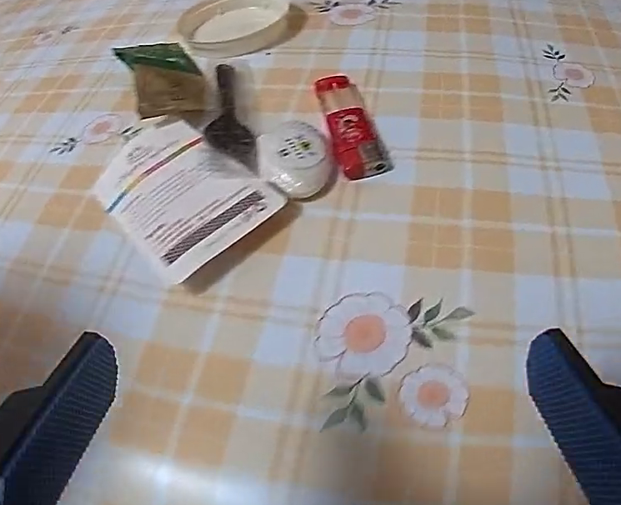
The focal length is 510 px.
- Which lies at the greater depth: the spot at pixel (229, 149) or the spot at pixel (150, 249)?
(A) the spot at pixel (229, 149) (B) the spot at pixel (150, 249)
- A
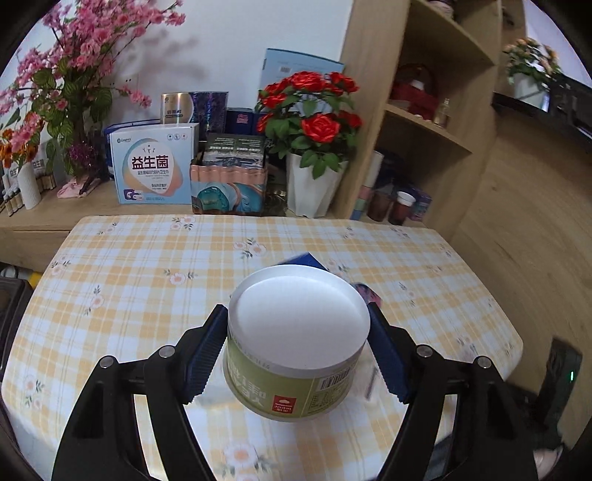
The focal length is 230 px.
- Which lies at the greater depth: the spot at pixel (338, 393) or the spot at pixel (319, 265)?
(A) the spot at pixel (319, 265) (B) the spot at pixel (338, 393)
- A
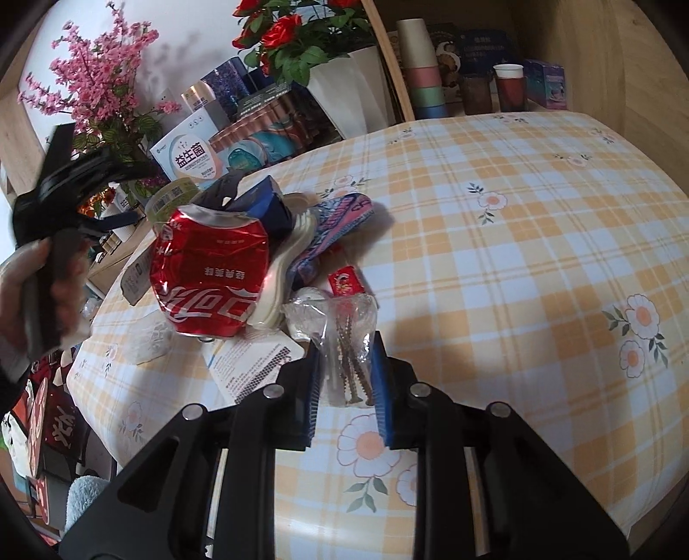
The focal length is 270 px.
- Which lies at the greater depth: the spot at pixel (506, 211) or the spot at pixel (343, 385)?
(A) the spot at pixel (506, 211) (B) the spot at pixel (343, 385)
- A
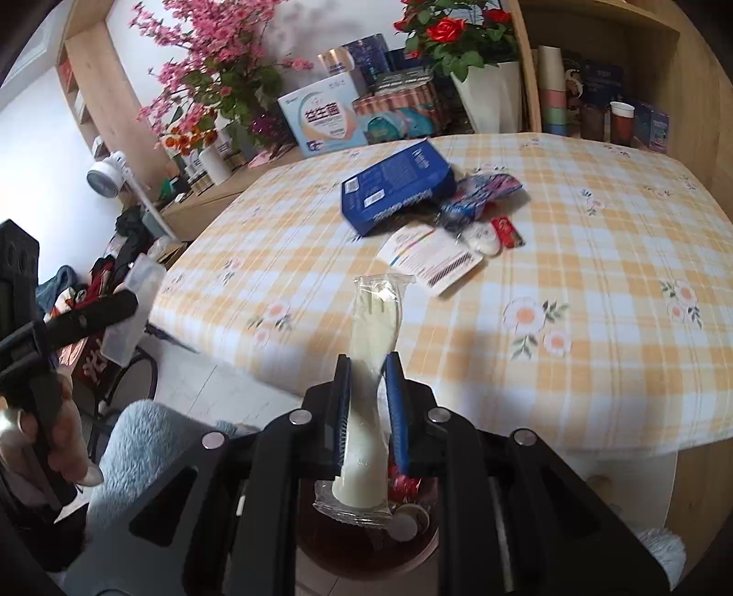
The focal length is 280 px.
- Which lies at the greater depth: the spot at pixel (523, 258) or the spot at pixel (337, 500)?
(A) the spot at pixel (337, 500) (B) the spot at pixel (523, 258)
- B
